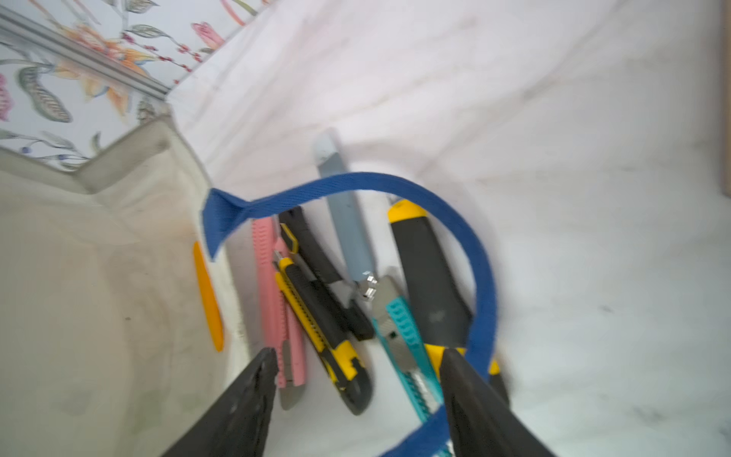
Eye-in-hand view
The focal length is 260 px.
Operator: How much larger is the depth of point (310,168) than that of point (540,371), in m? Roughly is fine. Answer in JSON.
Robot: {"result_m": 0.13}
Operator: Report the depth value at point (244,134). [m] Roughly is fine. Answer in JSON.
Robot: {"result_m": 0.37}
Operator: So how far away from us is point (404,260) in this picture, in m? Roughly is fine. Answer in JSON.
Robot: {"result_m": 0.19}
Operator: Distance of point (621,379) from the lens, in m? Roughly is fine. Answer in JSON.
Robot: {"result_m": 0.13}
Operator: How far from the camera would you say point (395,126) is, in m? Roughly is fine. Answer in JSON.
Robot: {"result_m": 0.23}
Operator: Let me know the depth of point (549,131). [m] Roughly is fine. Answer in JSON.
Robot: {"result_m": 0.16}
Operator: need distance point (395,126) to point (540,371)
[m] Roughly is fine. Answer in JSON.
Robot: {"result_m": 0.19}
